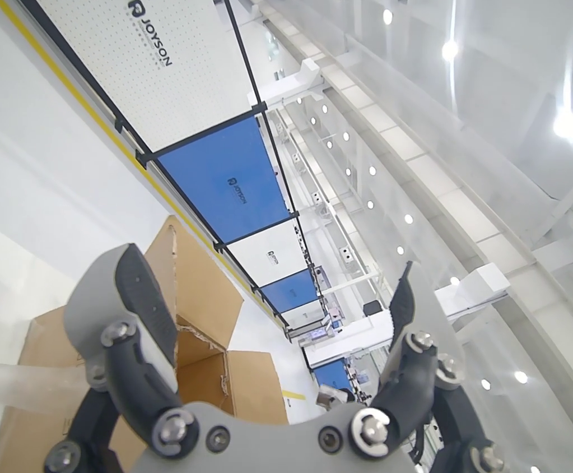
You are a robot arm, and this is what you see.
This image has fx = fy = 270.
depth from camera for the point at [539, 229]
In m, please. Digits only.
5.27

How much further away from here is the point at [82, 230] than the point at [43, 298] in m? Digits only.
0.92

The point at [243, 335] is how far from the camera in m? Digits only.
3.24

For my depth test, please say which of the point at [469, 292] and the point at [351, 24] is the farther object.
point at [351, 24]

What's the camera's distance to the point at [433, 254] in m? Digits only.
7.20

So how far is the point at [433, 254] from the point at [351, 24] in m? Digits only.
6.70

